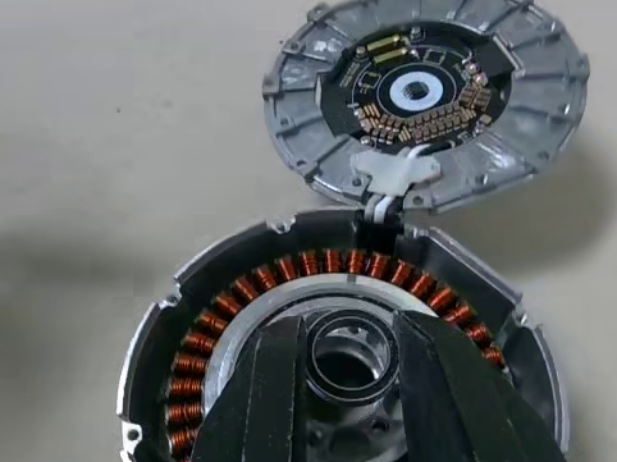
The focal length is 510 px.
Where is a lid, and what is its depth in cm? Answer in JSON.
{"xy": [426, 94], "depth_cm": 14.8}
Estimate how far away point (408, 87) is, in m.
0.15
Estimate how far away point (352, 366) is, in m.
0.11
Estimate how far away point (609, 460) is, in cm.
12.2
